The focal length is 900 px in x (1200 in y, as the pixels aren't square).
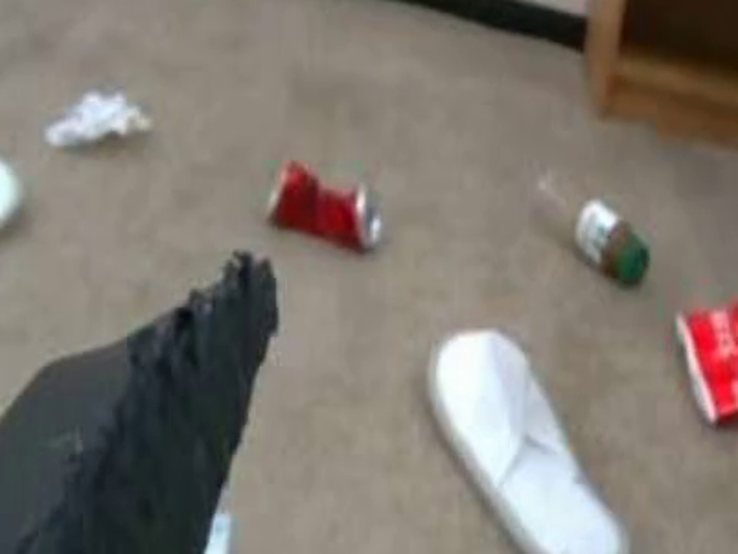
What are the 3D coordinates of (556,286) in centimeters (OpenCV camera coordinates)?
(21.3, 0.8, 100.5)

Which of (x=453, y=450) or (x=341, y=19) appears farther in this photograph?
(x=341, y=19)

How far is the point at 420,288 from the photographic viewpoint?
3.177 feet

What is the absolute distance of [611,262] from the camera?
3.339 feet

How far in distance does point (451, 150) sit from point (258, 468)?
24.08 inches

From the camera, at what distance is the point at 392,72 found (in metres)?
1.463

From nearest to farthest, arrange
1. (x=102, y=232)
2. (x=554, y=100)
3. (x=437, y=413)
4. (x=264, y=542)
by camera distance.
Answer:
(x=264, y=542) → (x=437, y=413) → (x=102, y=232) → (x=554, y=100)

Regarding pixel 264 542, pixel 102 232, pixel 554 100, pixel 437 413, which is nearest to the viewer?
pixel 264 542

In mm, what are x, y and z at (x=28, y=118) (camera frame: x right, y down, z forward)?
(-378, -136, 1142)

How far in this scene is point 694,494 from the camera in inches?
29.71

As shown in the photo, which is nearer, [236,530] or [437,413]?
[236,530]

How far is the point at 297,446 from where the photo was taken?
29.64 inches

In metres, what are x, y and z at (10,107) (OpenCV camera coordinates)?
(-0.403, -0.147, 1.160)

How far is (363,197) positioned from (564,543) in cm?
41.3

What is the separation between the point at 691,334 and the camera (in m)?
0.919

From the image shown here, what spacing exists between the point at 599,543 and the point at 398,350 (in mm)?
272

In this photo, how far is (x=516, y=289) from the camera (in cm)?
98.7

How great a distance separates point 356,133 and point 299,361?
18.04 inches

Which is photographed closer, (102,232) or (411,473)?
(411,473)

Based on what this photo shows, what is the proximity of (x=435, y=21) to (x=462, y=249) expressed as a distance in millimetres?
742

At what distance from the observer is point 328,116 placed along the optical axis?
4.189ft

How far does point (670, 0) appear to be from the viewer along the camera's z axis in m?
1.645

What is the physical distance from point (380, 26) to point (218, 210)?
0.684 m
